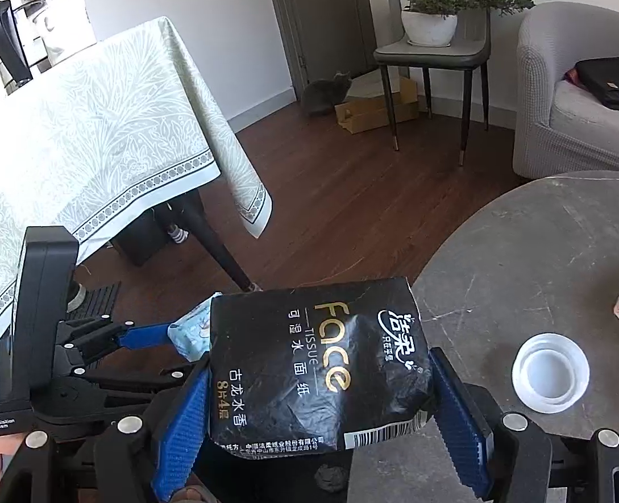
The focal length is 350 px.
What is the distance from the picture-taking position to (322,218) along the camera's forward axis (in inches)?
45.42

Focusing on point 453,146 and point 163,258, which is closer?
point 163,258

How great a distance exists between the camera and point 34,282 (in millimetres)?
125

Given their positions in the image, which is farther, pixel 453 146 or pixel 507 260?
pixel 453 146

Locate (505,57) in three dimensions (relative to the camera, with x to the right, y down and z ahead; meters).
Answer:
(0.845, -0.857, 1.177)

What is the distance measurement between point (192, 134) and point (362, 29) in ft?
7.946

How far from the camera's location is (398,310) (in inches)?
4.39

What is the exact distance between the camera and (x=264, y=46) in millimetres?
1929

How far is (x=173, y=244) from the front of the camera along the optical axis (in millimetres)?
1244

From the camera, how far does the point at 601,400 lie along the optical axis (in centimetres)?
11.4

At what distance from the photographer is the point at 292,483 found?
545 mm

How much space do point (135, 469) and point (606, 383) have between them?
199 mm

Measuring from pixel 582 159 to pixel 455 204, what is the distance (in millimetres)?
453

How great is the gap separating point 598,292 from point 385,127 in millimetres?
1593

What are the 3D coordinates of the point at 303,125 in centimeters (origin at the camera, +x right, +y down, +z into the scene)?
(-3.7, -69.1, 183.8)

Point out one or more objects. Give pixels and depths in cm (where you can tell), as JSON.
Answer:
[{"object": "cloth-covered table", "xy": [10, 196]}, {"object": "clear lid", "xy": [553, 373]}, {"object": "round grey table", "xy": [578, 231], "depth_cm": 19.7}]

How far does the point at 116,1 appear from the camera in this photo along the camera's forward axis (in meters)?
1.203

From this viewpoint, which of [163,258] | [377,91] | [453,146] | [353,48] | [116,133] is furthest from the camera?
[353,48]
